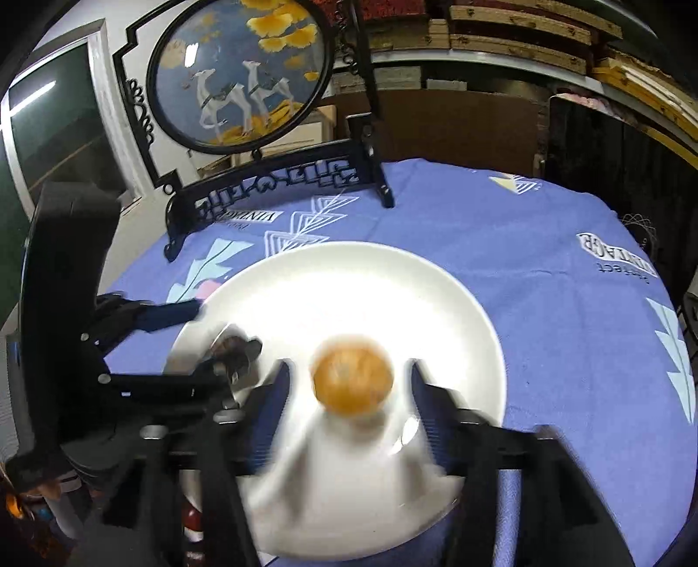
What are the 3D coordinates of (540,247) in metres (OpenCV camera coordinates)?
(0.224, -0.058, 0.257)

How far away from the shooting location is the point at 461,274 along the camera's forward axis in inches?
9.96

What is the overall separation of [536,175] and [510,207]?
720 millimetres

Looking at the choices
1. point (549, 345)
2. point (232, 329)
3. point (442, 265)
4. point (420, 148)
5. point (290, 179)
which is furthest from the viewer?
point (420, 148)

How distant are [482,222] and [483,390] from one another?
0.810 feet

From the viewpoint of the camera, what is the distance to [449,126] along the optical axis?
81.9cm

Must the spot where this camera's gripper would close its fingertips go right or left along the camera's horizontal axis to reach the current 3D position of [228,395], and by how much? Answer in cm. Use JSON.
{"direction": "left", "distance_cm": 5.8}

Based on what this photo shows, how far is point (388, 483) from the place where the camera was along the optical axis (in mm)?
133

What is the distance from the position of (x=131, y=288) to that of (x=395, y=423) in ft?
1.492

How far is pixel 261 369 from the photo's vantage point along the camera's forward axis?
0.666 ft

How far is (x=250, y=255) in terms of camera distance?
33.7cm

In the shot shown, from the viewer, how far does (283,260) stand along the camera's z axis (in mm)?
257

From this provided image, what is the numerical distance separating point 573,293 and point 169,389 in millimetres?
327

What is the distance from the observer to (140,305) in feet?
0.454

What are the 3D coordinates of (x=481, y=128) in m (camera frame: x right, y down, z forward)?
(0.483, -0.623, 0.761)

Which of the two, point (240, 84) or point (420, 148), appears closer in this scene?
point (240, 84)

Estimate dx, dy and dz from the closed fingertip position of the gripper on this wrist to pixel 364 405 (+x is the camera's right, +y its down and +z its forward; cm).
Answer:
(0.6, 1.9, 0.0)

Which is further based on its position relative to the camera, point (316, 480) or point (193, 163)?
point (193, 163)

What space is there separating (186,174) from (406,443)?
150.9 centimetres

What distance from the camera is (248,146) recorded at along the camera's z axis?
350mm

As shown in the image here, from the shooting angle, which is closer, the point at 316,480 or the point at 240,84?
the point at 316,480

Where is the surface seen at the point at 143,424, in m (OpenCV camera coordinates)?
(-0.078, 0.048, 0.069)

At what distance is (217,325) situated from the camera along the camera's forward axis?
227 mm

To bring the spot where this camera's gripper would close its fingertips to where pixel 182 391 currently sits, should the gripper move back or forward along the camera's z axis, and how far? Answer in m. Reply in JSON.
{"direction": "back", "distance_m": 0.029}

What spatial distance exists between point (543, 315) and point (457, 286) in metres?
0.094

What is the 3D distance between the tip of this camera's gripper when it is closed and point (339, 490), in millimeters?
83

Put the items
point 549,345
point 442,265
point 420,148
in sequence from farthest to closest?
1. point 420,148
2. point 442,265
3. point 549,345
